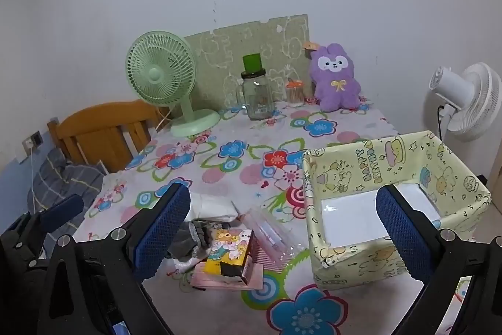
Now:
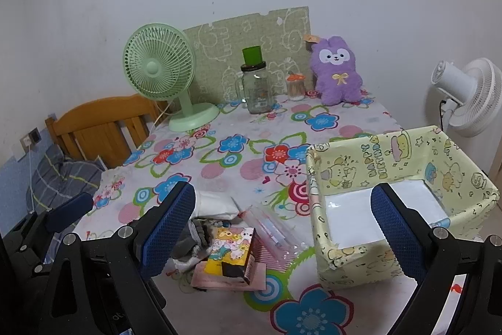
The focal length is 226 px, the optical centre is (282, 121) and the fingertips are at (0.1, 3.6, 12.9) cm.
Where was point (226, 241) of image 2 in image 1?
[225, 242]
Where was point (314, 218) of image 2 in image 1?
[308, 219]
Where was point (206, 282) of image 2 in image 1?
[205, 281]
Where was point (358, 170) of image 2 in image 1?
[353, 175]
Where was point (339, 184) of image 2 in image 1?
[335, 188]
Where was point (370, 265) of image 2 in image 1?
[362, 264]
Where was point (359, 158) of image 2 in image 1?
[354, 163]
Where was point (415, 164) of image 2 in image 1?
[409, 169]
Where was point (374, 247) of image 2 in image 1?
[365, 247]
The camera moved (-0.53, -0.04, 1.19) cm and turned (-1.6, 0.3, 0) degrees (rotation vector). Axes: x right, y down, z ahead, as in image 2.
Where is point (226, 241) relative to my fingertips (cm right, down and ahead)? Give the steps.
In image 1: (225, 242)
Lens distortion: too large to triangulate
Estimated depth ~ 23.6 cm
Right of the camera ~ -6.7 cm
Down from the camera ~ 14.2 cm
Offset = (right, down, depth) - fingertips = (-6.7, 14.2, 23.6) - (0.1, 3.6, 12.9) = (-6.8, 10.6, 10.7) cm
Is that point where the fingertips would close? no
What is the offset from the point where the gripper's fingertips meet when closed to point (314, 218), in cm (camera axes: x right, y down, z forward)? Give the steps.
In image 1: (308, 219)
Lens distortion: small
Corrected for the turn = (308, 219) rotated by (1.6, -0.3, 0) degrees = (307, 212)
Parallax in x = 307 - 314 = -7 px, too small to triangulate
Estimated depth ~ 18.3 cm
Right of the camera ~ 2.8 cm
Down from the camera ~ 8.4 cm
Offset = (right, down, depth) - fingertips = (2.8, 8.4, 18.3) - (0.1, 3.6, 12.9) = (2.7, 4.8, 5.4) cm
Is that point where the fingertips would close? no
